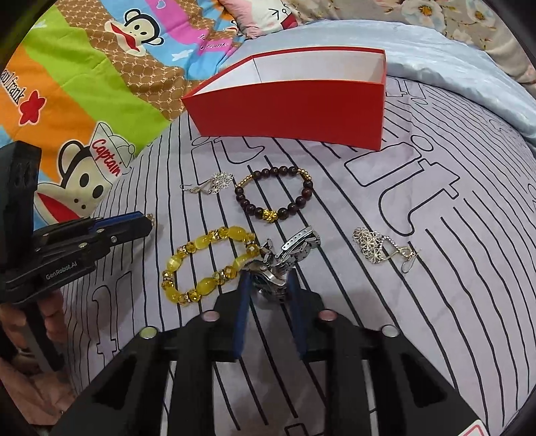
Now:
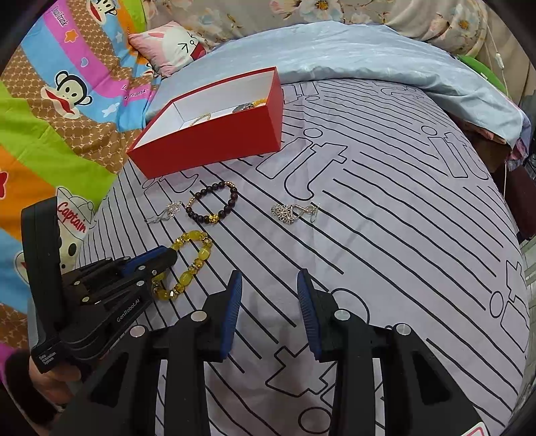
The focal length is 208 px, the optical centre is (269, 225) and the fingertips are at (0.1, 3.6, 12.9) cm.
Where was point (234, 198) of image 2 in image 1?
[306, 196]
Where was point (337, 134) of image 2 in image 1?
[449, 156]
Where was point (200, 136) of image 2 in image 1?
[280, 98]
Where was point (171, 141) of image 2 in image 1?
[241, 95]
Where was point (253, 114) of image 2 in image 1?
[358, 89]
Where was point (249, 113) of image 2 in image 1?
[352, 85]
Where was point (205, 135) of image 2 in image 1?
[287, 98]
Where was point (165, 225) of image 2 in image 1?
[203, 200]
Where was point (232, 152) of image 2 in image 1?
[317, 131]
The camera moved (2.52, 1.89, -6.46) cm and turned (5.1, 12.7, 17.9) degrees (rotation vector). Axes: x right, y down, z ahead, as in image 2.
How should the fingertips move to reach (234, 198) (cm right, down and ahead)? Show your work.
Match in image 1: (306, 196)
Lens distortion: small
Without the rotation = (306, 196) rotated by (-5.1, -12.7, -17.9) degrees = (252, 212)
Disparity in x = 252 − 234 = 18 px
Pixels from centre = 252 − 269 = -17 px
Depth = (focal length × move right − pixels from centre × move ahead) / disparity = (208 × 2.52 − (-17) × (-6.46)) / 18 = (524.16 − 109.82) / 18 = 414.34 / 18 = 23.0 cm
Right of the camera = (x − centre x) × depth / focal length = (234 − 269) × 23.0 / 208 = -3.9 cm
Down from the camera = (y − centre y) × depth / focal length = (198 − 225) × 23.0 / 208 = -3.0 cm
From the fingertips = (right, down, depth) − fingertips = (-3.9, -3.0, 23.0) − (0.1, 3.6, 12.9) = (-4.0, -6.6, 10.1) cm
Between the fingers? no
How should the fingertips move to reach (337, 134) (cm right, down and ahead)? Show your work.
Match in image 1: (449, 156)
Lens distortion: too large to triangulate
Depth by eye ≈ 24.0 cm
Right of the camera ≈ 8.9 cm
Down from the camera ≈ -11.8 cm
From the fingertips = (right, down, depth) − fingertips = (8.9, -11.8, 24.0) − (0.1, 3.6, 12.9) = (8.8, -15.4, 11.1) cm
Between the fingers? no
